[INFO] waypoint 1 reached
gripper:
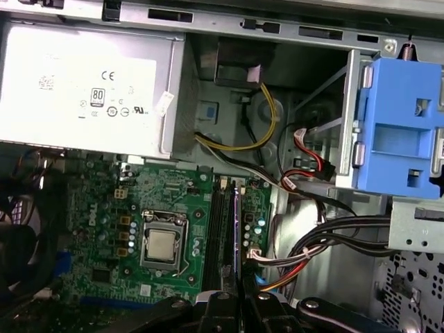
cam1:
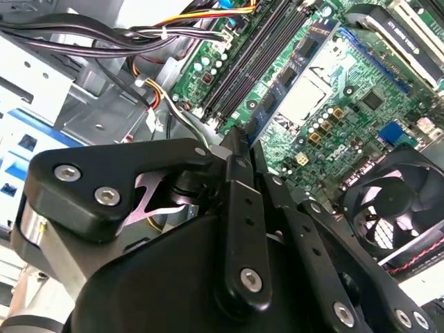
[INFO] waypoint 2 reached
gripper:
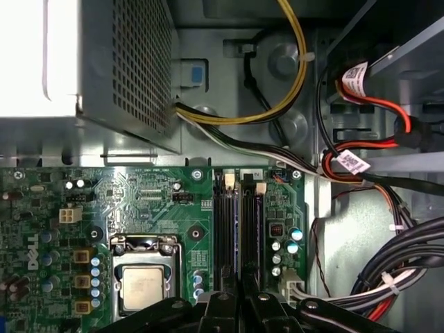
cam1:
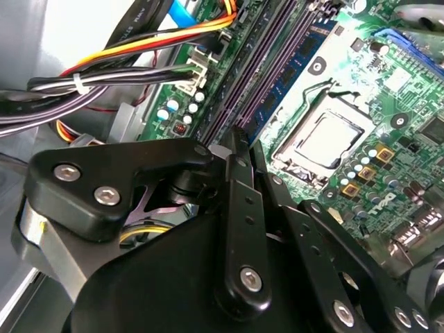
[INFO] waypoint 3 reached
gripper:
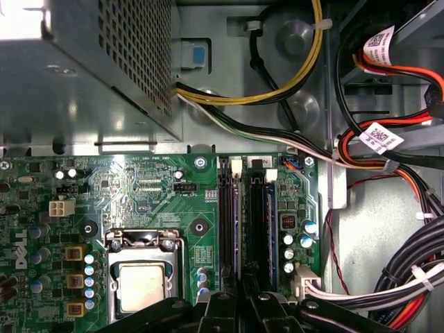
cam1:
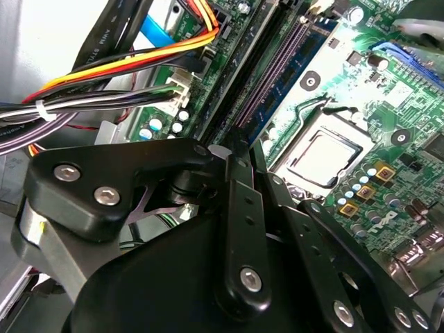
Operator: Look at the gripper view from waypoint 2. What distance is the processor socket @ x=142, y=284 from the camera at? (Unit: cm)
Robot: 19.5 centimetres
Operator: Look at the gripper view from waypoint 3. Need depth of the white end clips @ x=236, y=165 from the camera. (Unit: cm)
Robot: 16.9 centimetres
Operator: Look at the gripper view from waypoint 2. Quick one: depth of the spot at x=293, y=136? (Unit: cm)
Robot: 21.1 centimetres
